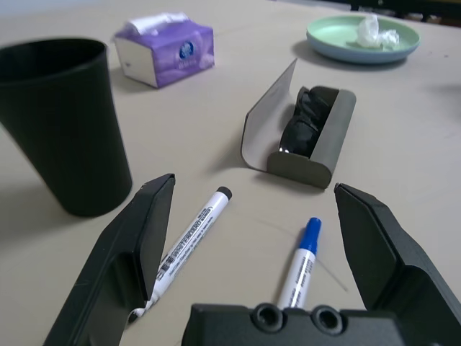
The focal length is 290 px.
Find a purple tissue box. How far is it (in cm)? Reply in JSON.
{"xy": [157, 60], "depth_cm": 38.7}
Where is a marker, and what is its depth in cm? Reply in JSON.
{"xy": [293, 295], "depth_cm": 16.9}
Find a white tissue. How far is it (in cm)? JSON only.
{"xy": [370, 37], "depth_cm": 49.0}
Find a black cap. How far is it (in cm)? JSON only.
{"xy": [223, 189], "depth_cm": 23.9}
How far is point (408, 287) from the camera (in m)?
0.08
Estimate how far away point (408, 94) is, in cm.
39.2
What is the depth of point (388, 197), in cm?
24.6
